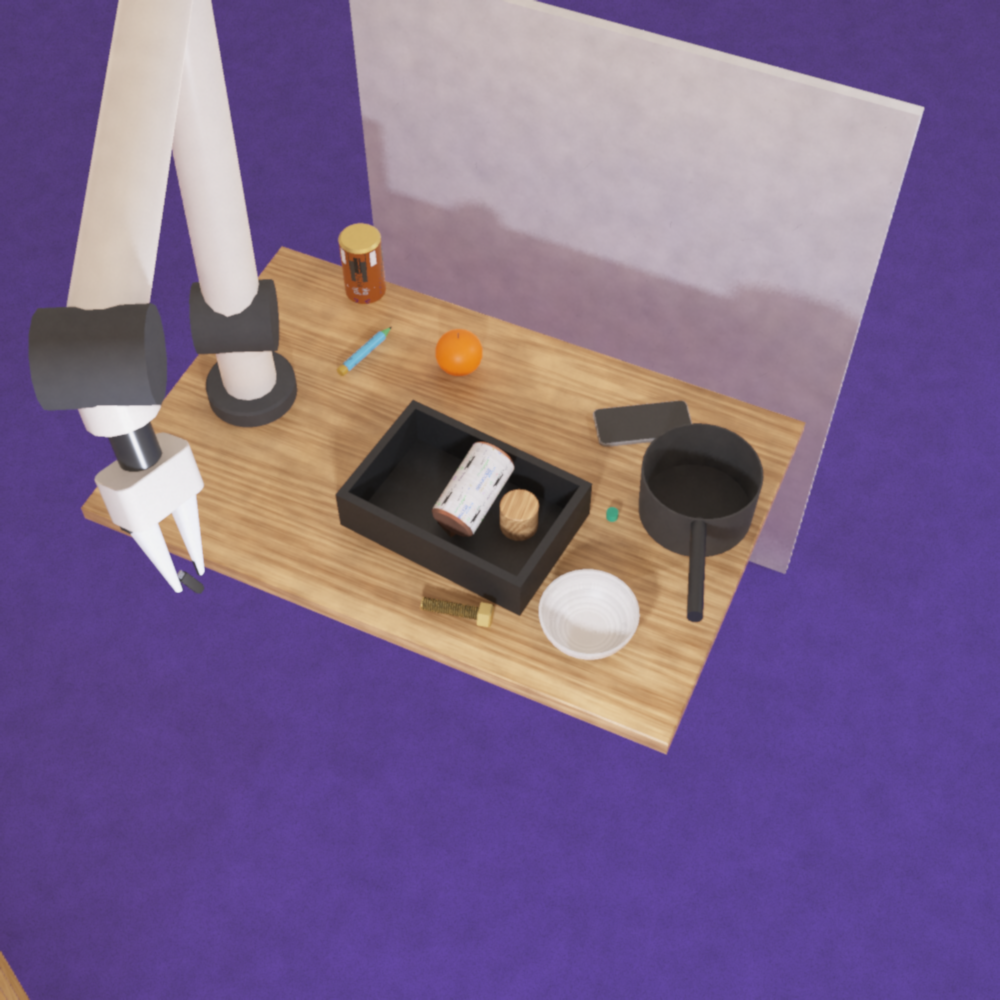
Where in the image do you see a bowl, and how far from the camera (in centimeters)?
(588, 614), 194.3 centimeters

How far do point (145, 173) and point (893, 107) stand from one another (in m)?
1.107

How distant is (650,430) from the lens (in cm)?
212.3

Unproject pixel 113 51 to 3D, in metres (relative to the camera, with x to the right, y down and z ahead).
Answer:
(-0.424, -0.492, 1.549)

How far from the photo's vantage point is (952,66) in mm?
3987

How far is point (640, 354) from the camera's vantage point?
267.1 cm

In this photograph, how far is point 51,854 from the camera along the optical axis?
104.71 inches

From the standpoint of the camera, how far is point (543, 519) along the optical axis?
2036mm

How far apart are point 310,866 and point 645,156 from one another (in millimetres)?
1420

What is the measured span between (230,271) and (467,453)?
428mm

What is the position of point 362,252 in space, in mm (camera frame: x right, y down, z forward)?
(-213, -383, 2188)

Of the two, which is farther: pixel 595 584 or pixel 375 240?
pixel 375 240

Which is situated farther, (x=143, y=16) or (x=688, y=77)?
(x=688, y=77)

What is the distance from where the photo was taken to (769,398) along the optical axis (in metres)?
2.610

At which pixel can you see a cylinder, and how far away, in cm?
(519, 515), 197.7 cm

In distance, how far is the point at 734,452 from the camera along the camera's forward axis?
2034 mm

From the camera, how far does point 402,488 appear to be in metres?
2.069

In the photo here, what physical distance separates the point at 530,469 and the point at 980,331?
1.818 metres

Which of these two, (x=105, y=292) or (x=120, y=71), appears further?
(x=120, y=71)
